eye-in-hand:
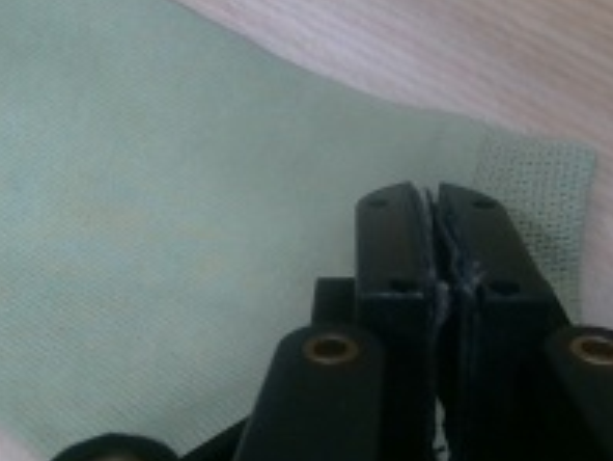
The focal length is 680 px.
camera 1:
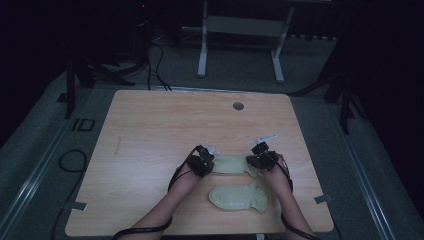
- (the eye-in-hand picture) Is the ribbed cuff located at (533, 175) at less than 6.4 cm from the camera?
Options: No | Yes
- No
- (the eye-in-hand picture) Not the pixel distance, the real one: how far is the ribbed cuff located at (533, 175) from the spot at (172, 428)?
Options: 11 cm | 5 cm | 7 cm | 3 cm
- 7 cm
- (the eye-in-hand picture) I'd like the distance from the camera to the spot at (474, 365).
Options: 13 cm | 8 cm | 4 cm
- 8 cm
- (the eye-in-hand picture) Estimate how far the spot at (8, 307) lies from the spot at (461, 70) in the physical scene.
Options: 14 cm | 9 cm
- 9 cm
